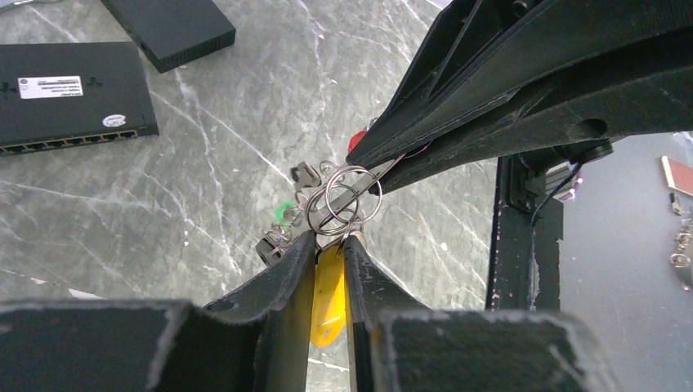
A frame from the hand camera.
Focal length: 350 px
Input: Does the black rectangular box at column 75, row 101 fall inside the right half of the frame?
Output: no
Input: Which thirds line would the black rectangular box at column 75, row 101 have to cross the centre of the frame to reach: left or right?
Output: right
